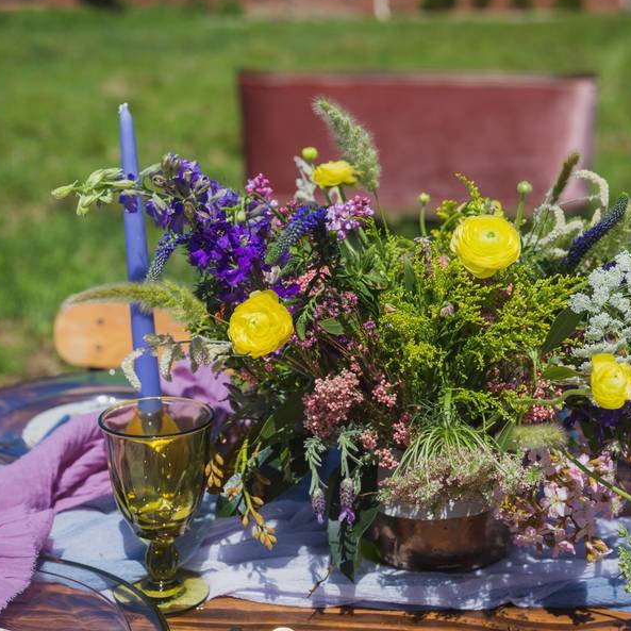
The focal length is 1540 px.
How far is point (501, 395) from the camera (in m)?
1.034
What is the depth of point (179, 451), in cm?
103.7
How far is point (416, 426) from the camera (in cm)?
103.3
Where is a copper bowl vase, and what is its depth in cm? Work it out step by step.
Location: (441, 541)
Edge pixels: (370, 540), (511, 541)
Apparent span = sqrt((511 - 370)^2 + (541 - 540)^2) = 141 px
Real span: about 9.9 cm
Depth = focal length * real span / apparent span = 1540 * 9.9 / 141 = 108.1 cm
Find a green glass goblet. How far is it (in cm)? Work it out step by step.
Location: (160, 486)
Edge pixels: (151, 397), (172, 612)
Apparent span = sqrt((172 - 151)^2 + (612 - 397)^2) = 216 px
Real span: about 14.8 cm
Depth = focal length * real span / apparent span = 1540 * 14.8 / 216 = 105.5 cm
